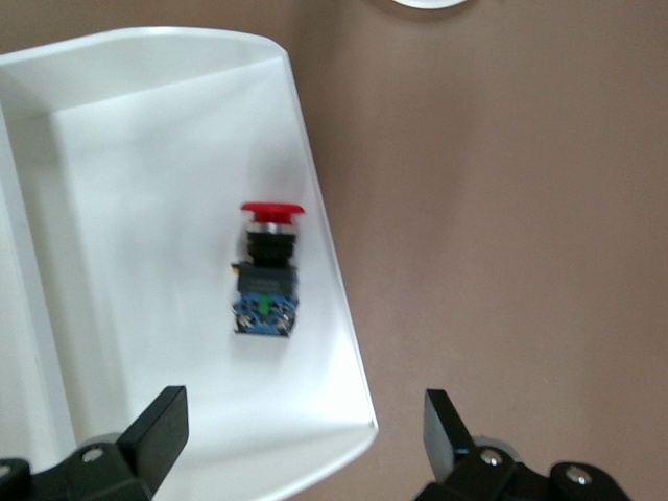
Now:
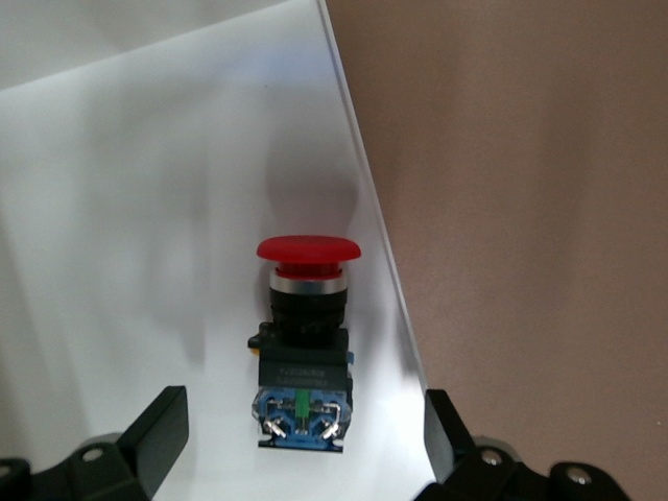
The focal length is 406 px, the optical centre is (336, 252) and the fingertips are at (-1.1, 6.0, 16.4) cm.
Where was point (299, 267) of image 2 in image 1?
[265, 216]
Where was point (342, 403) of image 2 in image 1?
[289, 304]
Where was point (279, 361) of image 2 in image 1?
[250, 275]
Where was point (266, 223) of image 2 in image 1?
[246, 196]
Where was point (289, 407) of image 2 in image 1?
[255, 306]
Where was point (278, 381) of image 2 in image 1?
[248, 288]
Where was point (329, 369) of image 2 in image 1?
[282, 281]
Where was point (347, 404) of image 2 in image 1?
[292, 305]
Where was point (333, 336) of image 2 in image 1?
[285, 261]
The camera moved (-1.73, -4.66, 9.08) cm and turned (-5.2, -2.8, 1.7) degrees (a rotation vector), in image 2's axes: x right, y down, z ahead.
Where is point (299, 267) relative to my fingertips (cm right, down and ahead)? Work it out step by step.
Same point in image 1: (265, 216)
Lens distortion: small
With the camera's turn undone = (265, 216) rotated by (5.2, 2.8, -1.7) degrees = (283, 181)
Parallax in y = 181 − 267 = -86 px
Pixels from centre = 181 − 252 = -71 px
Depth = (focal length × move down − pixels from centre × move ahead) ÷ parallax = (406 × (-4.66) − (-71) × 9.08) ÷ (-86) = (-1891.96 − (-644.68)) ÷ (-86) = -1247.28 ÷ (-86) = 14.5 cm
Right of the camera = (x − centre x) × depth ÷ focal length = (299 − 336) × 14.5 ÷ 406 = -1.3 cm
Down from the camera = (y − centre y) × depth ÷ focal length = (267 − 252) × 14.5 ÷ 406 = 0.5 cm
From the fingertips = (right, down, depth) − fingertips = (-1.3, 0.5, 14.5) − (-1.1, 6.0, 16.4) = (-0.2, -5.5, -1.9) cm
Is that point where the fingertips would close? no
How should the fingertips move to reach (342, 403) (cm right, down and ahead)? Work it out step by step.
Same point in image 1: (289, 304)
Lens distortion: small
With the camera's turn undone = (289, 304) rotated by (5.2, 2.8, -1.7) degrees = (310, 268)
Parallax in y = 268 − 403 = -135 px
Pixels from centre = 268 − 252 = 16 px
Depth = (focal length × move down − pixels from centre × move ahead) ÷ parallax = (406 × (-4.66) − 16 × 9.08) ÷ (-135) = (-1891.96 − 145.28) ÷ (-135) = -2037.24 ÷ (-135) = 15.1 cm
Right of the camera = (x − centre x) × depth ÷ focal length = (342 − 336) × 15.1 ÷ 406 = 0.2 cm
Down from the camera = (y − centre y) × depth ÷ focal length = (403 − 252) × 15.1 ÷ 406 = 5.6 cm
From the fingertips = (right, down, depth) − fingertips = (0.2, 5.6, 15.1) − (-1.1, 6.0, 16.4) = (1.3, -0.4, -1.3) cm
Is that point where the fingertips would close? yes
